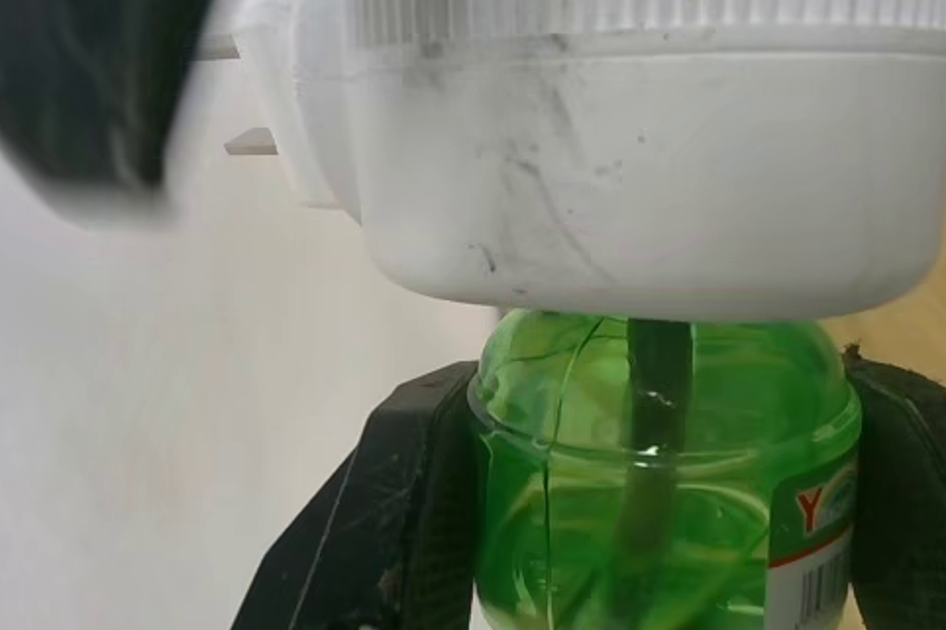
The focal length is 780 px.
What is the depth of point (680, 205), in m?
0.055
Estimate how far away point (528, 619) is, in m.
0.077
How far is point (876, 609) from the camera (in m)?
0.080
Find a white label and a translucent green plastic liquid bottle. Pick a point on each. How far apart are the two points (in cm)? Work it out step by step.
White label: pixel (807, 589), depth ≈ 7.6 cm
Translucent green plastic liquid bottle: pixel (672, 462), depth ≈ 7.1 cm
Offset across the image ≈ 1.9 cm
Depth offset = 7.6 - 7.1 = 0.5 cm
Straight-line distance = √(offset across the image² + depth offset²) = √(1.9² + 0.5²) = 2.0 cm
